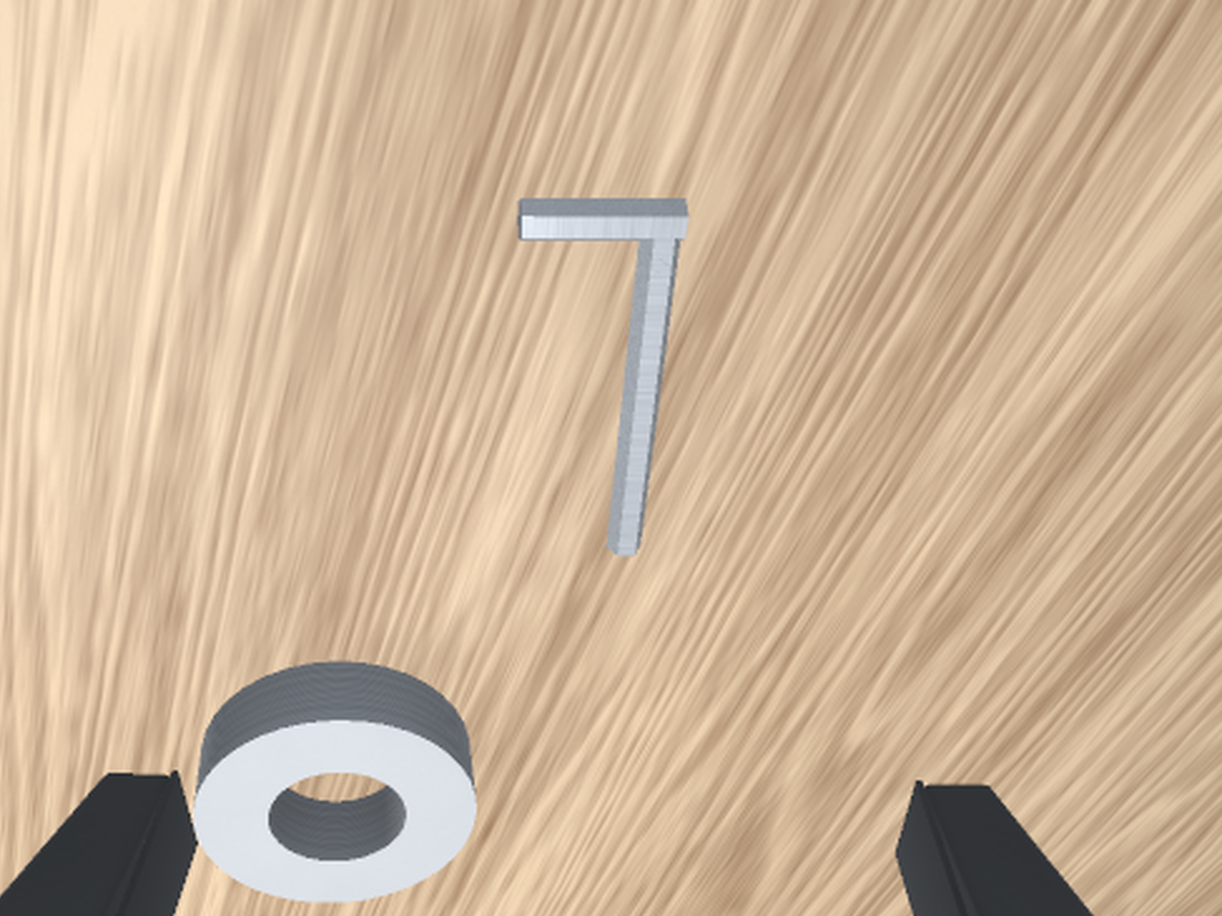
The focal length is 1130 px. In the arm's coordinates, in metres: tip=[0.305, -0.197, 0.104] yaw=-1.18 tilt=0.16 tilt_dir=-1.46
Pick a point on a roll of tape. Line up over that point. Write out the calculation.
Roll of tape: pixel (334, 736)
Where the gripper would land: (460, 318)
Error right in the picture ≈ -0.033 m
Error up in the picture ≈ -0.088 m
Picture right, in the arm's axes = (cos(yaw), sin(yaw)) = (cos(-1.18), sin(-1.18)) = (0.381, -0.925)
Picture up, in the arm's axes = (-sin(yaw), cos(yaw)) = (0.925, 0.381)
Move = error right × picture right + error up × picture up = -0.033 × (0.381, -0.925) + (-0.088) × (0.925, 0.381) = (-0.094, -0.003) m
Goal = tip + move = (0.305, -0.197) + (-0.094, -0.003) = (0.211, -0.200) m
Length of the move = √((-0.094)² + (-0.003)²) = 0.094 m
Already lined up (within 0.02 m)? 0.094 ≥ 0.02, so no
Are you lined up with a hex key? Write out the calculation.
Hex key: pixel (646, 327)
Where the gripper would land: (460, 318)
Error right in the picture ≈ 0.034 m
Error up in the picture ≈ -0.001 m
Picture right, in the arm's axes = (cos(yaw), sin(yaw)) = (cos(-1.18), sin(-1.18)) = (0.381, -0.925)
Picture up, in the arm's axes = (-sin(yaw), cos(yaw)) = (0.925, 0.381)
Move = error right × picture right + error up × picture up = 0.034 × (0.381, -0.925) + (-0.001) × (0.925, 0.381) = (0.012, -0.032) m
Goal = tip + move = (0.305, -0.197) + (0.012, -0.032) = (0.317, -0.229) m
Length of the move = √(0.012² + (-0.032)²) = 0.034 m
Lined up (within 0.02 m)? 0.034 ≥ 0.02, so no
